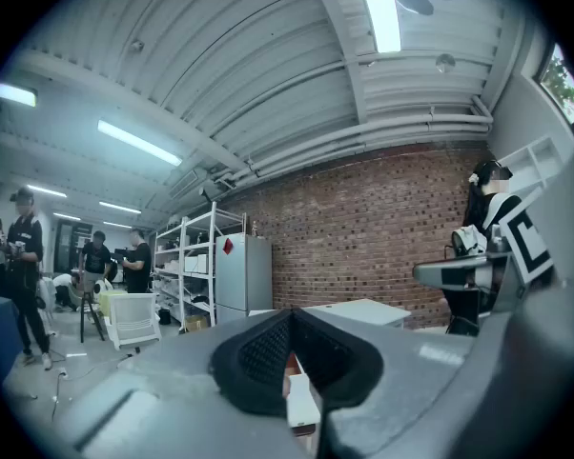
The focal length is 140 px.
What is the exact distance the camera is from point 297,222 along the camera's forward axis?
199.9 cm

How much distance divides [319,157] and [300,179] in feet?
1.40

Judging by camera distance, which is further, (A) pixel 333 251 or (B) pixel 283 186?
(B) pixel 283 186

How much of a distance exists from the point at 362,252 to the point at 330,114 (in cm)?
178.4

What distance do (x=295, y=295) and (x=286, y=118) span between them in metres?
2.37

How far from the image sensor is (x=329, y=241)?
5.747 ft

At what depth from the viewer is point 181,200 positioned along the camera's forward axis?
121.86 inches

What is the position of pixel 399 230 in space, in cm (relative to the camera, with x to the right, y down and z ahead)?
(126.0, 1.1, 137.4)

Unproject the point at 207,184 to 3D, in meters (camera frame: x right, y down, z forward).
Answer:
(-1.479, -0.851, 2.424)

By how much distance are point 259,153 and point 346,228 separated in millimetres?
1811

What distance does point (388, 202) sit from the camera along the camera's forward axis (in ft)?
4.85

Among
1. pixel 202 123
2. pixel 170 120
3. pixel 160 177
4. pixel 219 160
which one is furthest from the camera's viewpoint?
pixel 160 177

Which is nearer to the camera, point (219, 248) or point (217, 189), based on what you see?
point (219, 248)

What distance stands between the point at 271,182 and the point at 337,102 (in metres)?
1.51

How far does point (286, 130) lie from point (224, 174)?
1.27m

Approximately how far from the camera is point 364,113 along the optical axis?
1260mm

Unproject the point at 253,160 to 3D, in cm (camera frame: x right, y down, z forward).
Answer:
(-57.5, -118.7, 230.0)

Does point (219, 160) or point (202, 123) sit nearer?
point (202, 123)

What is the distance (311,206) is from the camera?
1.94m

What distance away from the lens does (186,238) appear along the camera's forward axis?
95.61 inches

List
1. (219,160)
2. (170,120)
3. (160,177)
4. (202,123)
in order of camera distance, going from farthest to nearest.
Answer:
(160,177)
(219,160)
(202,123)
(170,120)

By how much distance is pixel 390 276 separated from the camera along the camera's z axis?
1.35 metres

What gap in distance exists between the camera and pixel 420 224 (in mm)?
1270
